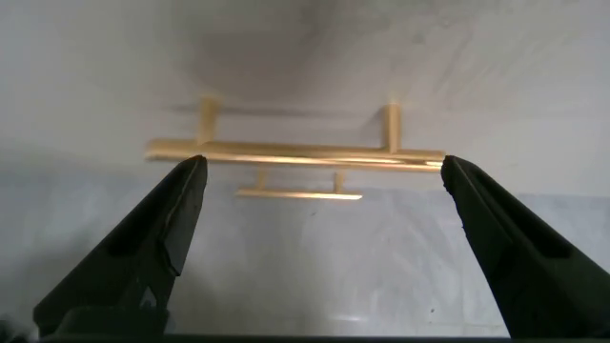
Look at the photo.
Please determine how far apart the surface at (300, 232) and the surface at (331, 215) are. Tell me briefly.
Straight line: 6.3cm.

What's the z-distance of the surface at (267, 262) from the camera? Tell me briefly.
56.7cm or so.

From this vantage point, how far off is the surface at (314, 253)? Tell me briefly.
Maybe 56.6cm.

